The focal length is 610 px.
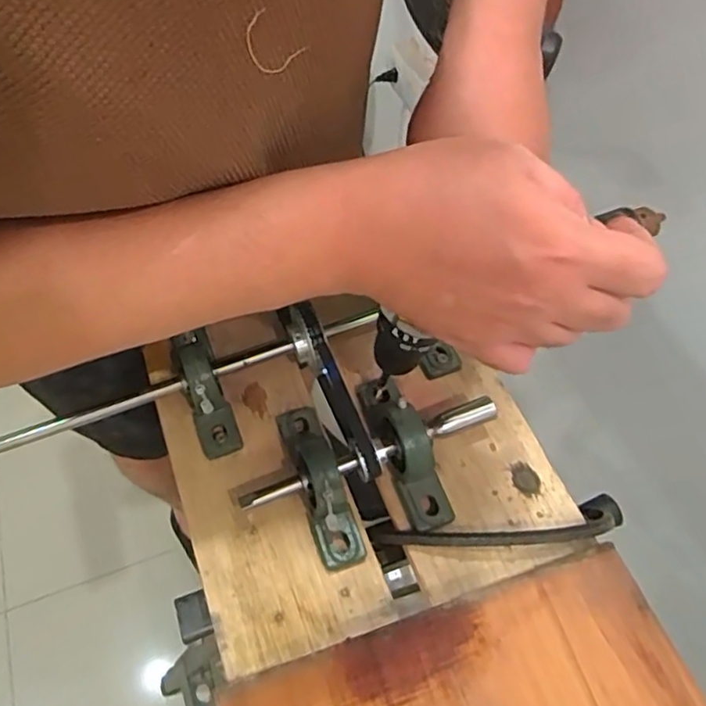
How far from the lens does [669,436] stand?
2.752 feet

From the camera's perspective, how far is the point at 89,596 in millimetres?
1174

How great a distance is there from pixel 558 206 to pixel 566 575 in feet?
0.937

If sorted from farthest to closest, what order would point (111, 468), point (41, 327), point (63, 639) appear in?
point (111, 468)
point (63, 639)
point (41, 327)

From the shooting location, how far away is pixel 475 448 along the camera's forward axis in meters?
0.530

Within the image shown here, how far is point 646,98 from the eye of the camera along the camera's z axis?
0.642 meters

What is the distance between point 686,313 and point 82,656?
112.2 cm

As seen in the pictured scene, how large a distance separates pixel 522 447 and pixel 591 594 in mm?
115

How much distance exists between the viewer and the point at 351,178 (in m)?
0.269

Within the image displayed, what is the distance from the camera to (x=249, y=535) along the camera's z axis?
0.492 metres

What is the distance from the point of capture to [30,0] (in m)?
0.157

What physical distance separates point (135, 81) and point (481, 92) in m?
0.203

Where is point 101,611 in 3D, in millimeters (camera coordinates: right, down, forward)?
(-483, 482, 1174)

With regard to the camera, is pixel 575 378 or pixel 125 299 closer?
pixel 125 299

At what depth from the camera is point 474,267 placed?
28.1cm

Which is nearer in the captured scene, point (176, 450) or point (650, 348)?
point (176, 450)

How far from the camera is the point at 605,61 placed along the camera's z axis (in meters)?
0.658

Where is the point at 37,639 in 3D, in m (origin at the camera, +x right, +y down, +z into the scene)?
(-0.587, 0.523, 1.132)

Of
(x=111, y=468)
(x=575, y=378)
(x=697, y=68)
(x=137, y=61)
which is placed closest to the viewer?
(x=137, y=61)

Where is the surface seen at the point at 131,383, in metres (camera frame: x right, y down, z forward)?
(-0.199, 0.026, 0.532)

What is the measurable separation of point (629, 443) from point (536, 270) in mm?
704

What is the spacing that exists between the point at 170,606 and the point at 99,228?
1.132 meters

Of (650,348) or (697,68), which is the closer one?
(697,68)
